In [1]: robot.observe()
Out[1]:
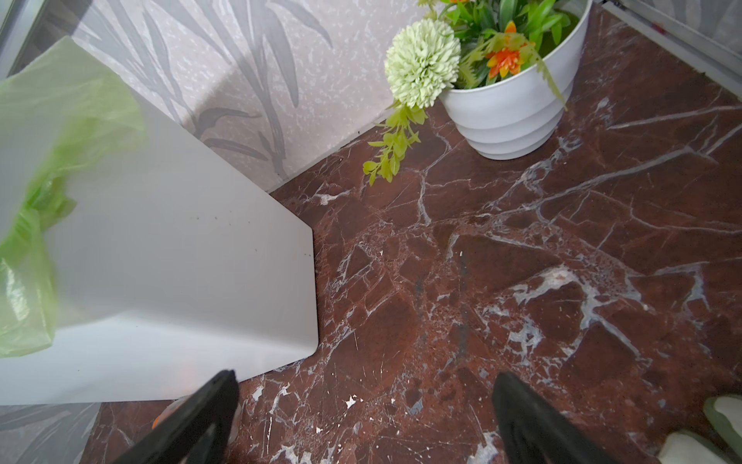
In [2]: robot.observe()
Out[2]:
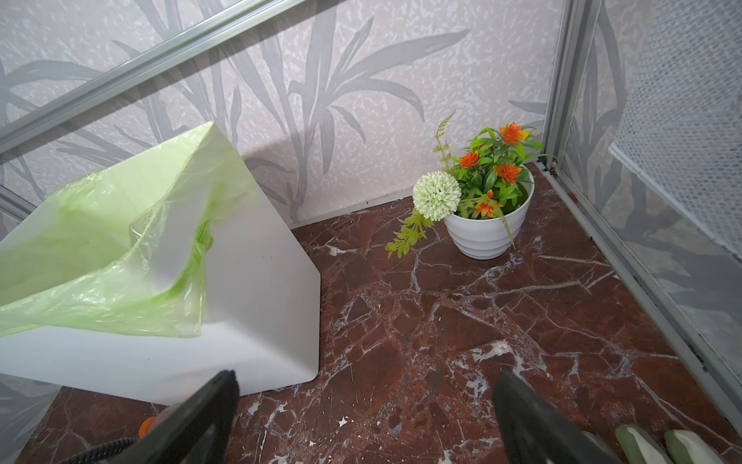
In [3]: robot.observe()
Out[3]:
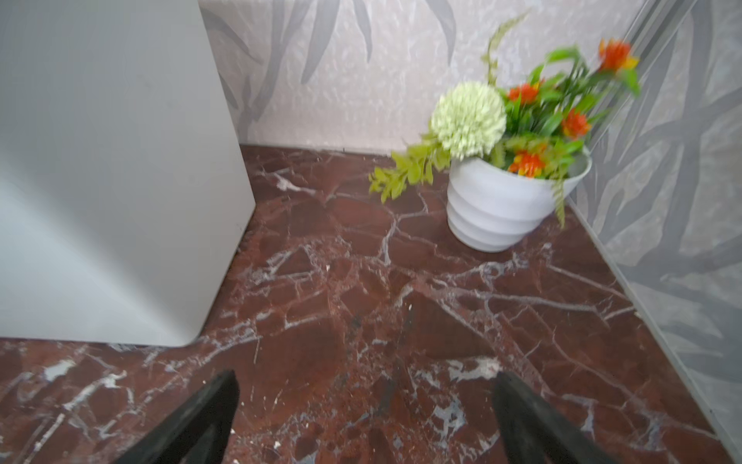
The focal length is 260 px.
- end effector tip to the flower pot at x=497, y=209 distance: 23.3 centimetres.
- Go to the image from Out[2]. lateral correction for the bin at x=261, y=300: Left.
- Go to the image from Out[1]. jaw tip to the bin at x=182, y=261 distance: 20.3 centimetres.
